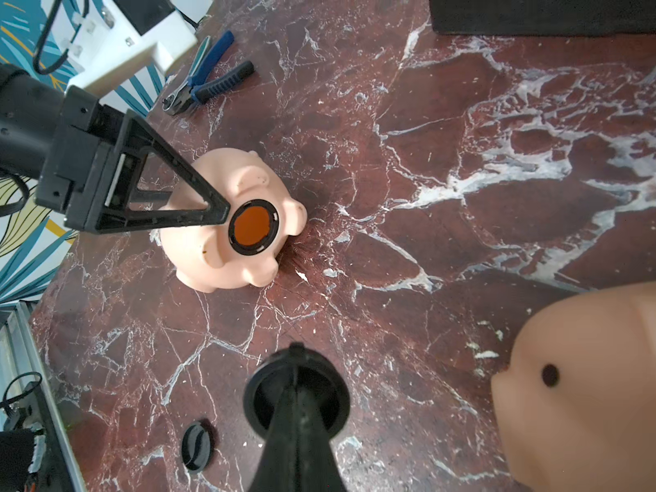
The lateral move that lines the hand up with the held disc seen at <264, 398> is 11 millimetres left.
